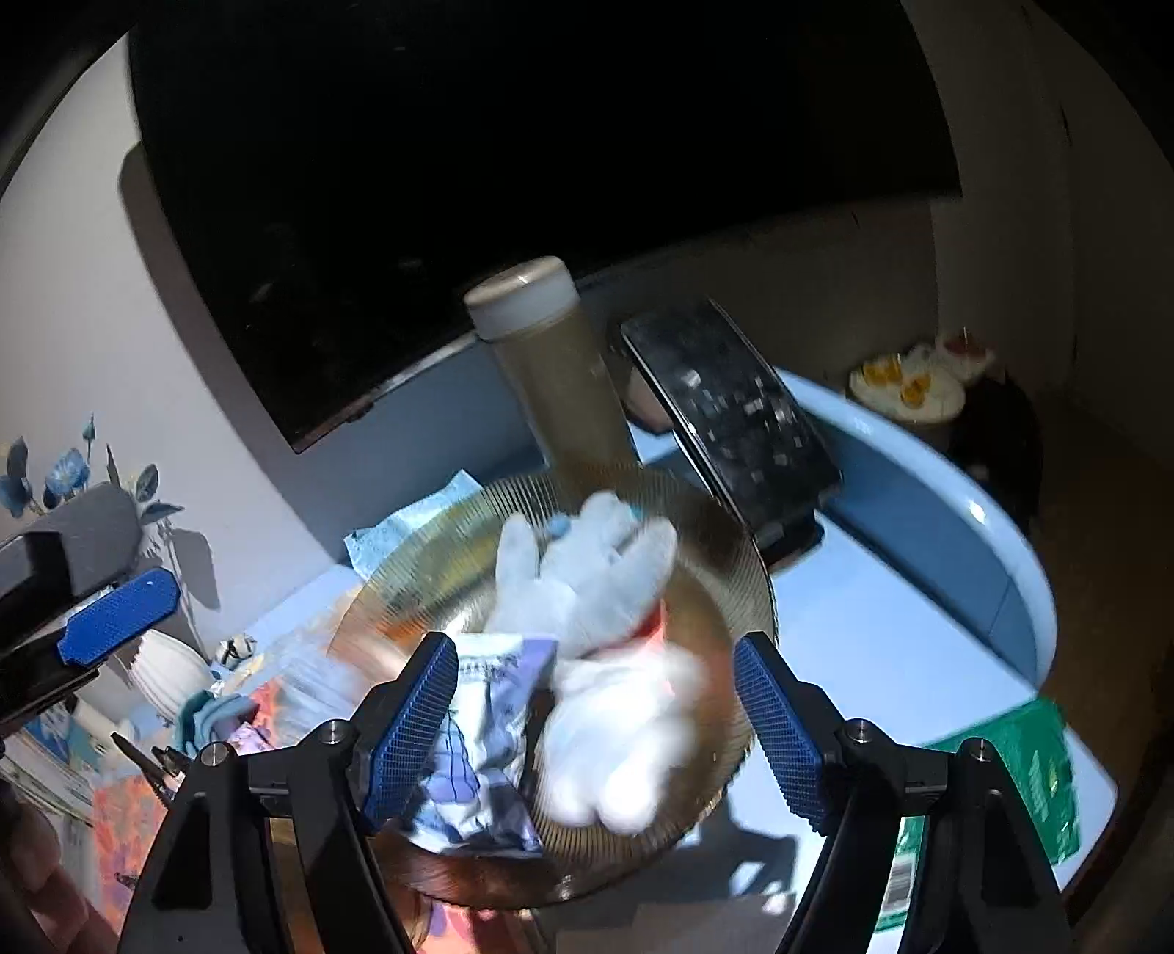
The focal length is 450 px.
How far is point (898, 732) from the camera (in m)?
0.175
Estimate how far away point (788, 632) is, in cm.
24.3
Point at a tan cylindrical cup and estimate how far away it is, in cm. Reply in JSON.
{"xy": [527, 312], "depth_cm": 24.6}
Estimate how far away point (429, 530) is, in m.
0.323
